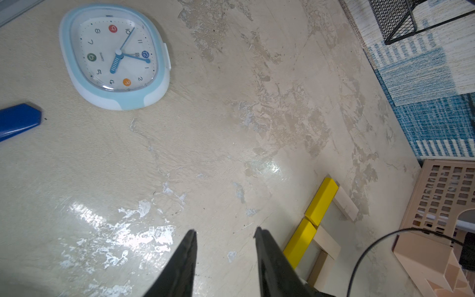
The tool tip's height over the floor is 15.8 centimeters.
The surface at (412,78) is 4.6 centimeters above the floor.
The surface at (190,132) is 0.0 centimeters above the floor.
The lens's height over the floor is 24.5 centimeters.
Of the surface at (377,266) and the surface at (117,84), the surface at (377,266) is lower.
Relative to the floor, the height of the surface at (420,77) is 6.0 centimeters.
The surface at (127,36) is 2.9 centimeters above the floor.
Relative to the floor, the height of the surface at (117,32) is 2.9 centimeters.
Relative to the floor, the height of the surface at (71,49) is 3.6 centimeters.
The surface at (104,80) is 2.9 centimeters above the floor.
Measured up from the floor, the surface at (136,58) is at 3.4 centimeters.
